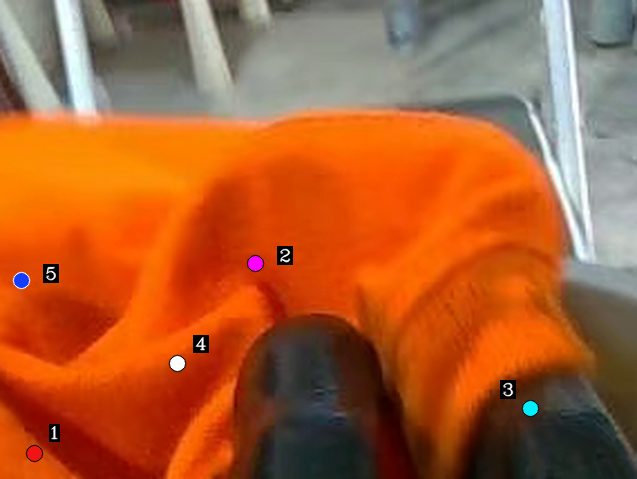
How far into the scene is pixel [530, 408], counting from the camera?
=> approximately 0.070 m
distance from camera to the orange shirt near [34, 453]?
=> approximately 0.109 m
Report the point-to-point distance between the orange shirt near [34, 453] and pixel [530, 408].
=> approximately 0.066 m
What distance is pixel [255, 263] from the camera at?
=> approximately 0.108 m
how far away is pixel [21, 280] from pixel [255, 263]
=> approximately 0.034 m
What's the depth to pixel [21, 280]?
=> approximately 0.120 m
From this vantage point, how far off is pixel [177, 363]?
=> approximately 0.105 m
